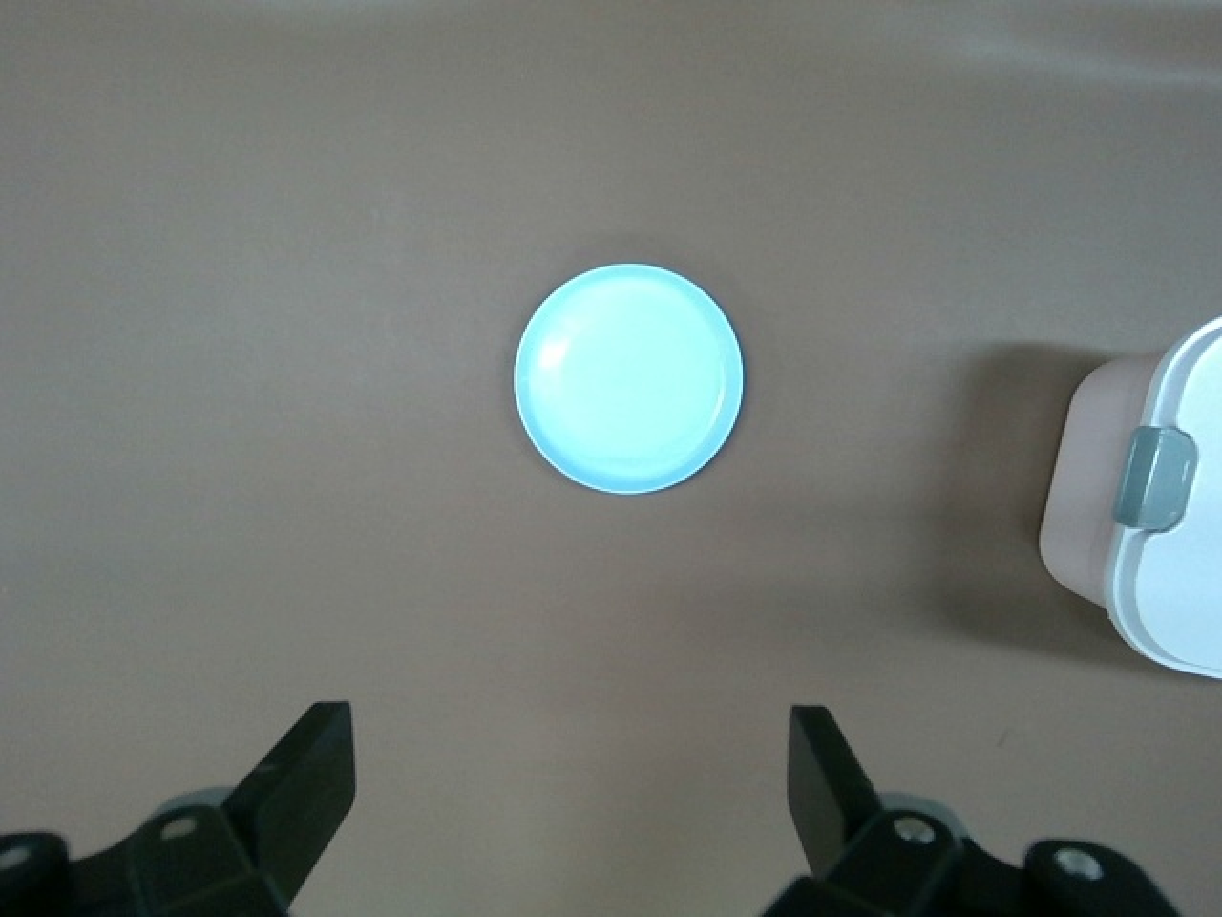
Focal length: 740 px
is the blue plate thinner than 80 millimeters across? no
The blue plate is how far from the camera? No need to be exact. 616 millimeters.
